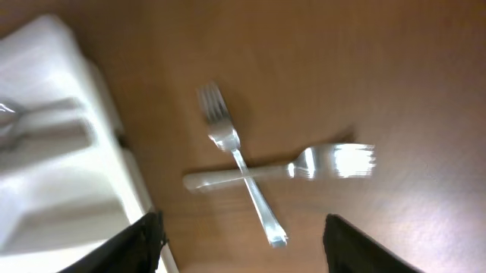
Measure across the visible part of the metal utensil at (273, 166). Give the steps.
True size: about 19.1 cm
Edges: (191, 173), (375, 158)
Size in pixels = sqrt((375 - 191)^2 + (173 - 158)^2) = 185 px
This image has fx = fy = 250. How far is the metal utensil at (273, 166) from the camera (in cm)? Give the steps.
Distance from the camera = focal length * true size / size in pixels = 250 * 19.1 / 185 = 25.8 cm
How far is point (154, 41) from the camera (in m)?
0.253
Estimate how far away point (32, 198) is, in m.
0.345
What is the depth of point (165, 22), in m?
0.246
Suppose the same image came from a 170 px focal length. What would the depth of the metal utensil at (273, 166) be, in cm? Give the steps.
Distance from the camera = focal length * true size / size in pixels = 170 * 19.1 / 185 = 17.6 cm
